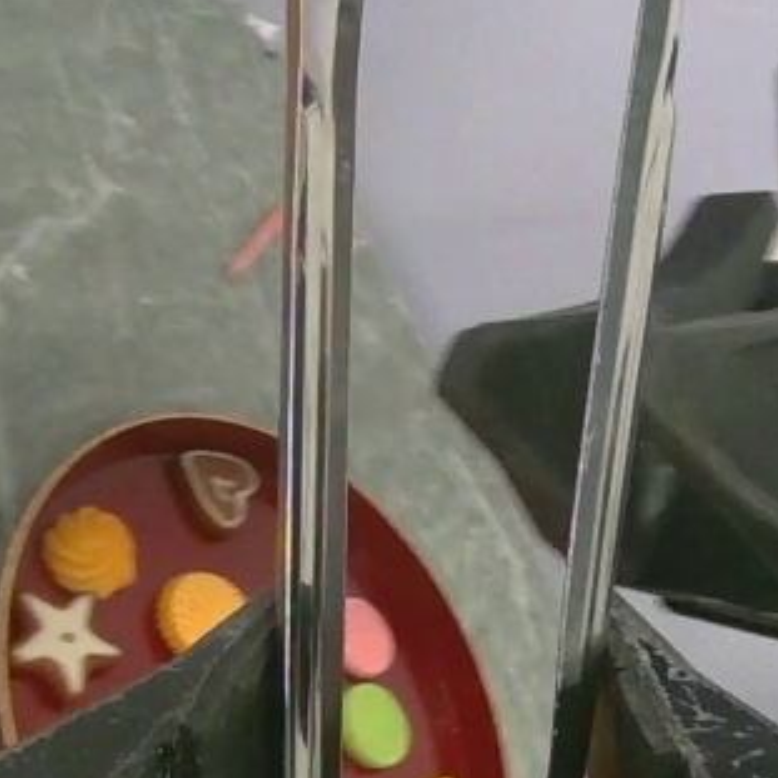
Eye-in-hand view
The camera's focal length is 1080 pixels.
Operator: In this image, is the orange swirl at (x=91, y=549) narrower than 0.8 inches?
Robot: Nope.
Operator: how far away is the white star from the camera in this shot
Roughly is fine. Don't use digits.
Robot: Seventeen inches.
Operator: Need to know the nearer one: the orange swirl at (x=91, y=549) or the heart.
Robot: The orange swirl.
